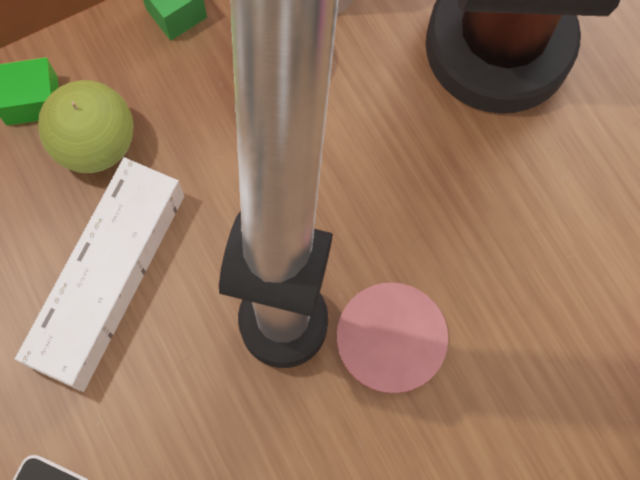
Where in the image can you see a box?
(101,275)

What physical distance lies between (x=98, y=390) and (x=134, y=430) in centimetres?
4.3

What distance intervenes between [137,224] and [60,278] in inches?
2.83

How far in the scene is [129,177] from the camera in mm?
739

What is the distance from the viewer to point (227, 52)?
0.82 metres

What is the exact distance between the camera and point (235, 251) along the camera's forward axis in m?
0.54

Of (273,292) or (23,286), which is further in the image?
(23,286)

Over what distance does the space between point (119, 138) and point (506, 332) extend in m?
0.35

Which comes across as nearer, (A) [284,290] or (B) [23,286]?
(A) [284,290]

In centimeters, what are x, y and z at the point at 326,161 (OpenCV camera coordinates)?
(0.6, -6.7, 78.7)

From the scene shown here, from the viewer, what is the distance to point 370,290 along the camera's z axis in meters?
0.75

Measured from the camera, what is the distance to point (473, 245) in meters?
0.77

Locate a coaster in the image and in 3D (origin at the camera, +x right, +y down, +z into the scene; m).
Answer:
(392, 337), at (0.058, 0.078, 0.740)

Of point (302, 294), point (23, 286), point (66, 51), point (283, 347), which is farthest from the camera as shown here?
point (66, 51)

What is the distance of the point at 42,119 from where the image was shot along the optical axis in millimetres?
733

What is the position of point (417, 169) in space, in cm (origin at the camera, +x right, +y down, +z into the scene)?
(8.3, -6.0, 78.6)

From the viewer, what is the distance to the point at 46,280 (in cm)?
75.4

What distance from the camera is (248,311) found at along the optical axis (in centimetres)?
71.3

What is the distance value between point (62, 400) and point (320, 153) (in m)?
0.39
